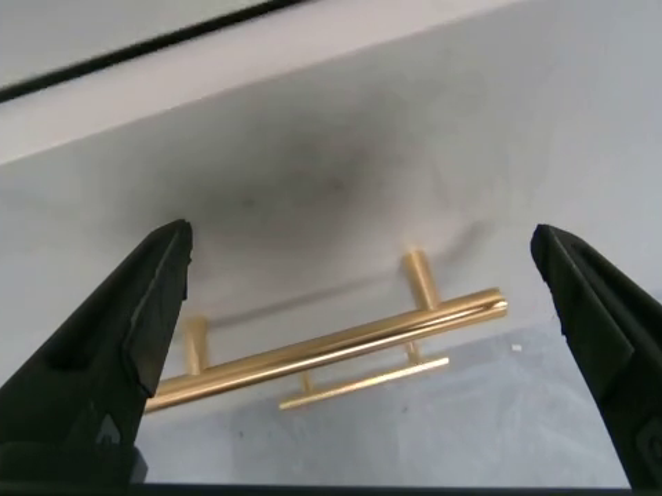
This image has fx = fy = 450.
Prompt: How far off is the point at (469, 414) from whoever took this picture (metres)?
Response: 0.552 m

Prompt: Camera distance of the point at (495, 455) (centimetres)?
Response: 54.0 cm

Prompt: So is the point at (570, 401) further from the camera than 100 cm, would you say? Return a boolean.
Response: False

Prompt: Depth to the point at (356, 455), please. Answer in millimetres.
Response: 570 mm

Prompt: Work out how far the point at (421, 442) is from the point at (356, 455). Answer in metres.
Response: 0.084 m

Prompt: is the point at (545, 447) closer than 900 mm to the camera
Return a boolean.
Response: True

